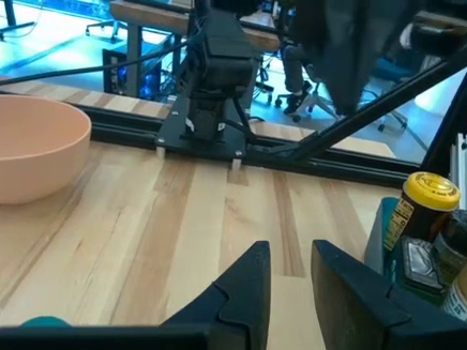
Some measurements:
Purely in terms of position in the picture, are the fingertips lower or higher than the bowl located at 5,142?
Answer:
lower
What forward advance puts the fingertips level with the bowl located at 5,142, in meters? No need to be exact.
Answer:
0.28
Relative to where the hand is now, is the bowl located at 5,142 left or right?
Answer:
left
